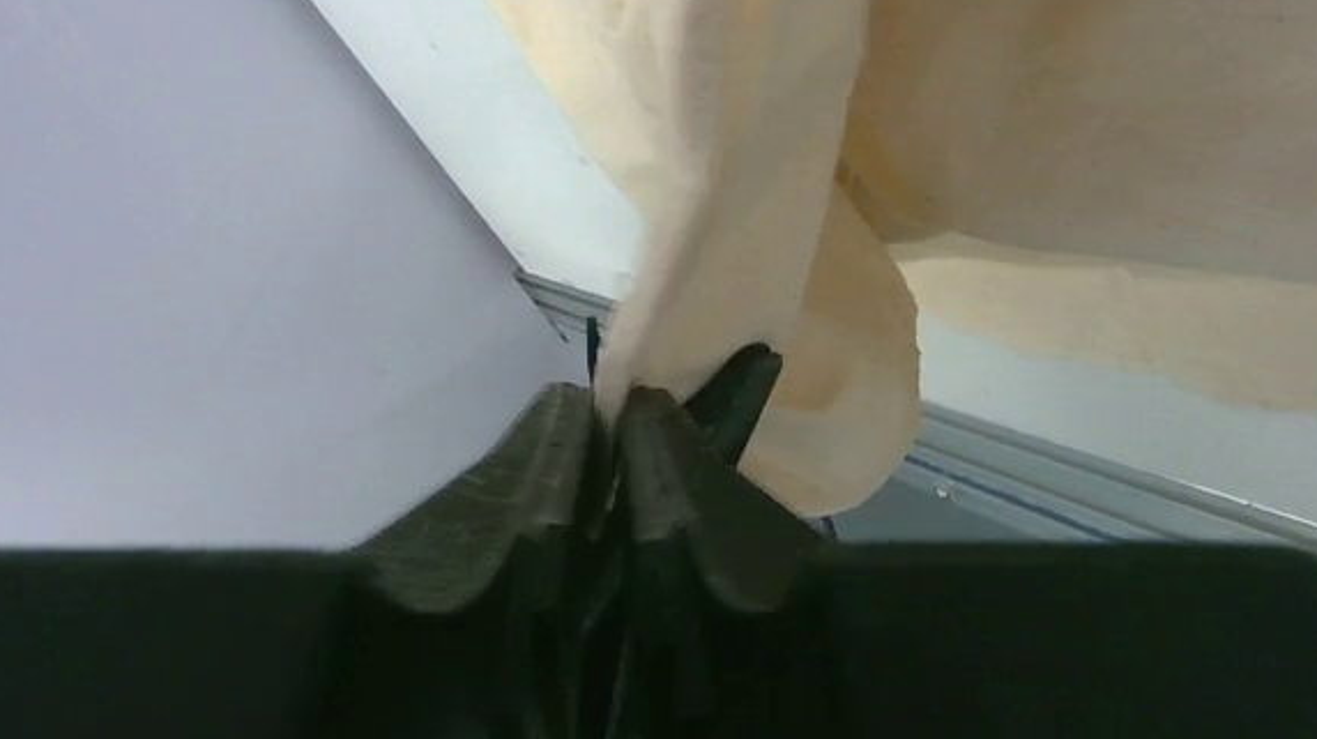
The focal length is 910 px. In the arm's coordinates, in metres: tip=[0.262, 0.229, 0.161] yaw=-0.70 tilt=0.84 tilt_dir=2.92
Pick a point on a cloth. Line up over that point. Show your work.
Cloth: at (977, 51)
Going straight down, the gripper lands at: (681, 302)
Gap right in the picture ~ -0.003 m
Gap up in the picture ~ -0.061 m (as if seen from straight overhead; perspective puts the point's pixel above the landing spot)
Picture right, in the arm's axes = (cos(yaw), sin(yaw)) = (cos(-0.70), sin(-0.70)) = (0.765, -0.644)
Picture up, in the arm's axes = (-sin(yaw), cos(yaw)) = (0.644, 0.765)
Move = gap right * picture right + gap up * picture up = -0.003 * (0.765, -0.644) + (-0.061) * (0.644, 0.765) = (-0.042, -0.045) m
New position = tip + move = (0.262, 0.229) + (-0.042, -0.045) = (0.220, 0.184) m
Distance to move = sqrt((-0.042)**2 + (-0.045)**2) = 0.062 m
Already lined up (within 0.02 m)? 0.062 >= 0.02, so no
